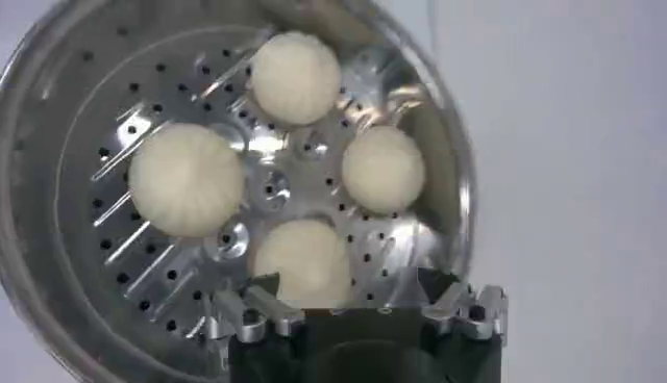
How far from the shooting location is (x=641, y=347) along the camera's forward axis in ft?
1.20

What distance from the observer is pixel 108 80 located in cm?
24.0

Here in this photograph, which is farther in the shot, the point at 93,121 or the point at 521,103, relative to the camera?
the point at 521,103

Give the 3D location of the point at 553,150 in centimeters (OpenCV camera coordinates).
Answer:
(26.2, -5.5, 40.5)

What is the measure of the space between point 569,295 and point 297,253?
33.5cm

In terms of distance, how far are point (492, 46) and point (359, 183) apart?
35.2 cm

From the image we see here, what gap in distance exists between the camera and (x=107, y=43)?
0.728ft

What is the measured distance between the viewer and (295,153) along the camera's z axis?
28.5 cm

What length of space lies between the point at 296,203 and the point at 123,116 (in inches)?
5.57

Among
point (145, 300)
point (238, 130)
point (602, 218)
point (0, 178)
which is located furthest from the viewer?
point (602, 218)

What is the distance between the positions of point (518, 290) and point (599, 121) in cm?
23.6

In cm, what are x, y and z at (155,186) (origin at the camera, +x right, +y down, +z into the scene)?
(-10.8, -0.6, 20.3)

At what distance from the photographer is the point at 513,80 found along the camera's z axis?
0.45m

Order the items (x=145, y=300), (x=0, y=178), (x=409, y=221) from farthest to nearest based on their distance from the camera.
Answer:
(x=409, y=221) > (x=145, y=300) > (x=0, y=178)

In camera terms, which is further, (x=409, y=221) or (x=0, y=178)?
(x=409, y=221)

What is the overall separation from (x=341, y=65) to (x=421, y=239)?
17.4 cm

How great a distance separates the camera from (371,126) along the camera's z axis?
315mm

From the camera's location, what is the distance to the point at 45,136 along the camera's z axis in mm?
201

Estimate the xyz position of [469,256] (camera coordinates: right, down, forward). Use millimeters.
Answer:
(98, 44, 248)

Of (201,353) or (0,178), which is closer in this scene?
(0,178)

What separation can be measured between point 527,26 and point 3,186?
1.745 ft

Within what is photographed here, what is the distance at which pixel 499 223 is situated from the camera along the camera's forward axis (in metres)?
0.44

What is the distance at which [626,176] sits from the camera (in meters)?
0.42
